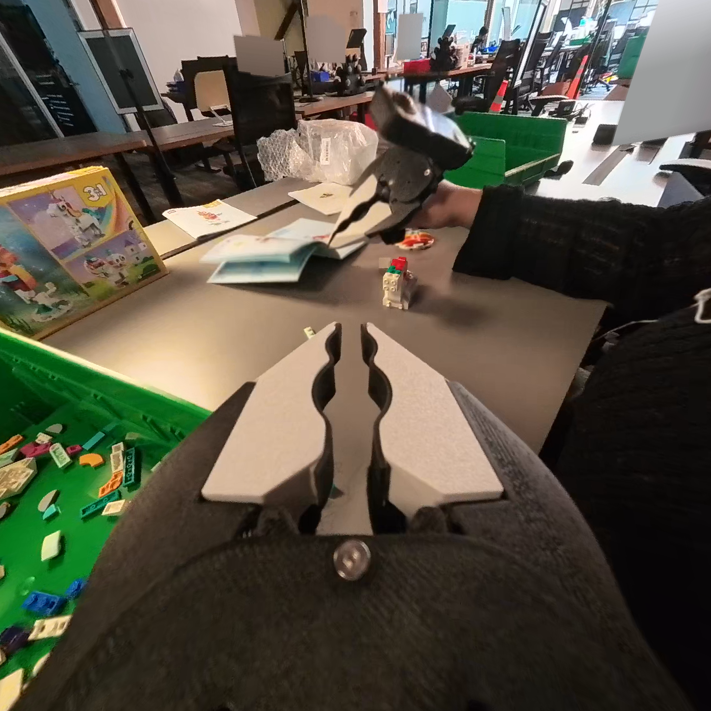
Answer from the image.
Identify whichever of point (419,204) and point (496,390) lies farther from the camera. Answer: point (419,204)
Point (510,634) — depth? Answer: 4.2cm
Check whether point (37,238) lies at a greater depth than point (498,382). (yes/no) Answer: yes
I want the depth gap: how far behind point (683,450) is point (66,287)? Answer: 21.4cm
